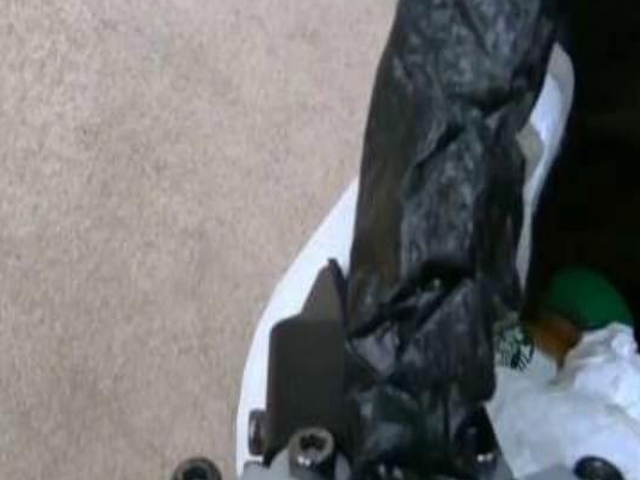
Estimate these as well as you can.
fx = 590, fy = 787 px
- Tell me the depth offset from the surface at (68, 429) to the surface at (47, 160). In cm, please. Just the number.
= 10.5
- Is the surface at (32, 240) more remote from the camera than the surface at (157, 197)? Answer yes or no.
= no
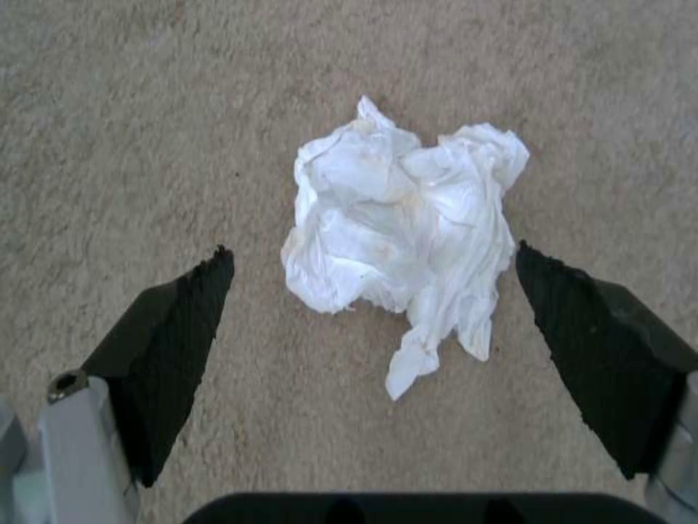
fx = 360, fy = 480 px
- Tell me the depth offset from the tissue near (400, 233) to the surface at (234, 168). In cm, please. Just the number.
= 3.5
- Is the surface at (54, 321) more remote from the camera than the surface at (645, 453)? Answer yes or no.
= yes
